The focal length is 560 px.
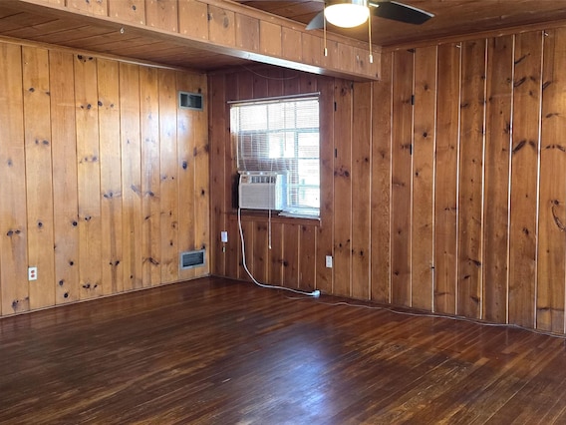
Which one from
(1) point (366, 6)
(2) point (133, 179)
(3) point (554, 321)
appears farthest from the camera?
(2) point (133, 179)

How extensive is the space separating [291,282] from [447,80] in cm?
252

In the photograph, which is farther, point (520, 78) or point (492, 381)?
point (520, 78)

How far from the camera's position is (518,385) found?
3.21 m

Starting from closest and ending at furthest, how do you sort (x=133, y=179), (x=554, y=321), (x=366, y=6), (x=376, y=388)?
1. (x=366, y=6)
2. (x=376, y=388)
3. (x=554, y=321)
4. (x=133, y=179)

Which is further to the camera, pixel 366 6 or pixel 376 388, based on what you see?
pixel 376 388

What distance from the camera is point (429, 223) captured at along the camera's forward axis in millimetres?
4834

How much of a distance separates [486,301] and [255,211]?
2572 millimetres

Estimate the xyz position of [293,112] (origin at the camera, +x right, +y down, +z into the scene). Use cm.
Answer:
(11, -103, 569)

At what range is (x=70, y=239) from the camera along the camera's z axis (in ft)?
16.8

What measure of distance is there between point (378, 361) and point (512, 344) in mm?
1076

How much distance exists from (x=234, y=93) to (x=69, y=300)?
2743 millimetres

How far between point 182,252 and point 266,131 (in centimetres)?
163

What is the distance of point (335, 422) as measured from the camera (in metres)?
2.76

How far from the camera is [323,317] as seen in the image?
15.3 feet

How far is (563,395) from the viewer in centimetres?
308

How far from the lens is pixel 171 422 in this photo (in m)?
2.76

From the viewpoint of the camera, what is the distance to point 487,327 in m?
4.39

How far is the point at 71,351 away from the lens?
12.5 feet

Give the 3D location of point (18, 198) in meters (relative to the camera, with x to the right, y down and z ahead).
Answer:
(-2.25, -0.12, 4.71)

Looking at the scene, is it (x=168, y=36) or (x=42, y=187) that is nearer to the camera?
(x=168, y=36)

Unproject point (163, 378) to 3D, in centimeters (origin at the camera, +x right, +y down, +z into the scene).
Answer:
(-72, 100, 333)

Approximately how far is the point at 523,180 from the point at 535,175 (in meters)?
0.09
